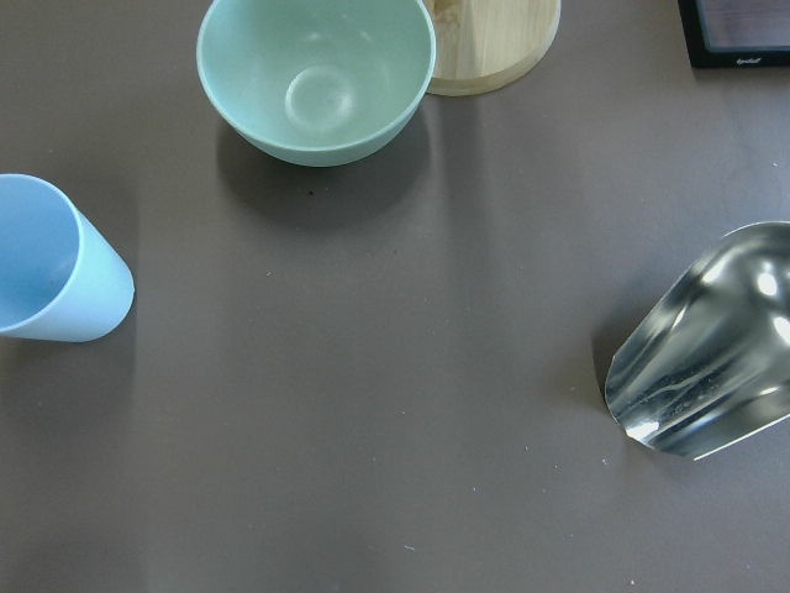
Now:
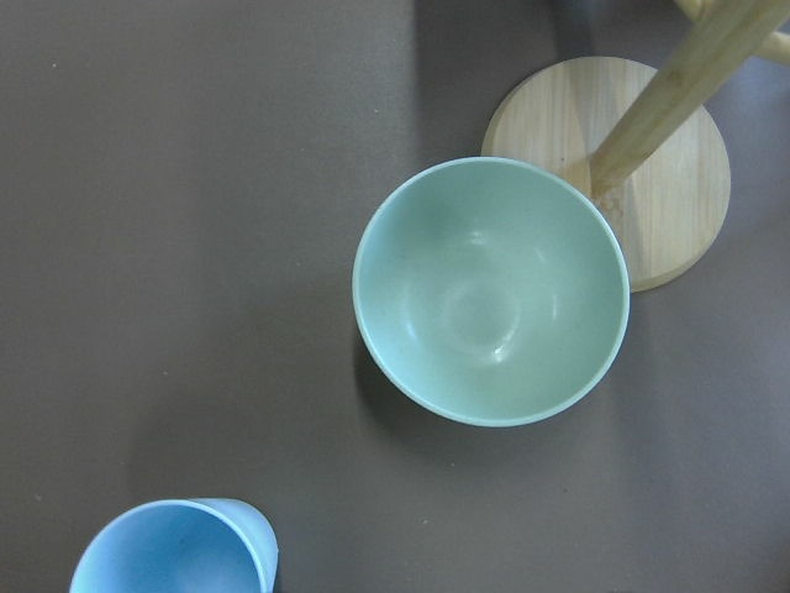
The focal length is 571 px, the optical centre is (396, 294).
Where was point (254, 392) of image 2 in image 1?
[127, 169]
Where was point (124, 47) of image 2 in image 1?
out of view
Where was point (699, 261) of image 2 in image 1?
[530, 70]
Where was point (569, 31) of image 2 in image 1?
out of view
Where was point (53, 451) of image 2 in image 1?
out of view
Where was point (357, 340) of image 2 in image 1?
[221, 129]
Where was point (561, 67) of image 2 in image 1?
out of view
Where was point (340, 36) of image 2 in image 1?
out of view
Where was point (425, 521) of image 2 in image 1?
[270, 275]
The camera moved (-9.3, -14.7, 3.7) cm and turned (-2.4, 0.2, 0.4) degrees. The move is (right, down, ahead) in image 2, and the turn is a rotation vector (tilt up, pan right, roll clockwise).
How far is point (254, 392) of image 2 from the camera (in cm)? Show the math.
Match in image 1: (127, 169)
Lens distortion: small
Corrected for the turn = (127, 169) rotated by (2.4, -0.2, -0.4) degrees = (121, 145)
Shift in y = 145 − 392 = -247 px
Pixels from centre = 145 − 294 = -149 px
Depth = (focal length × move down − pixels from centre × move ahead) / shift = (571 × (-14.7) − (-149) × 3.7) / (-247) = (-8393.7 − (-551.3)) / (-247) = -7842.4 / (-247) = 31.8 cm
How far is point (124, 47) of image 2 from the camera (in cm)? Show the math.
Match in image 1: out of view, so can't triangulate
Depth by eye ≈ 36.1 cm
